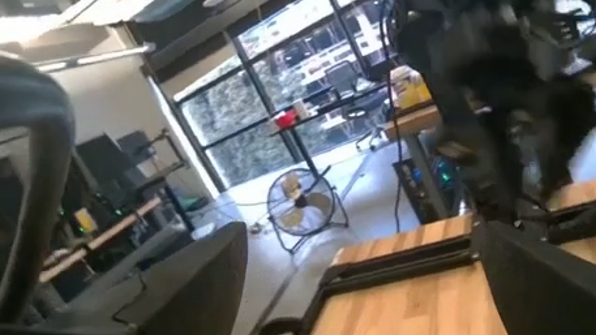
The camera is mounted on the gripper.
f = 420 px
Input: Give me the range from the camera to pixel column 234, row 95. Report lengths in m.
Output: about 4.92 m
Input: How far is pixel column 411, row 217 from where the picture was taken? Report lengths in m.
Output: about 2.82 m
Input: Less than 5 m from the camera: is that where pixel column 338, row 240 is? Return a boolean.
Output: true
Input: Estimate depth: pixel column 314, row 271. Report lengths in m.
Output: about 2.97 m
